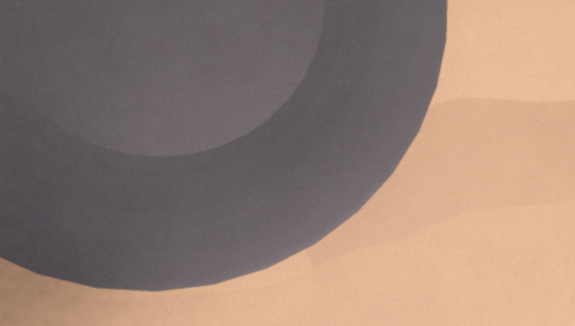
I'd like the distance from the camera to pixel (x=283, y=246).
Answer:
23.0 centimeters.
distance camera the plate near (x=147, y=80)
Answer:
Close to 24.0 centimeters.
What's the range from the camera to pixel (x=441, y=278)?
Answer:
25.8 centimeters from the camera.
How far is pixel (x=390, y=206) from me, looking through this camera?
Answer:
About 25.8 centimeters.
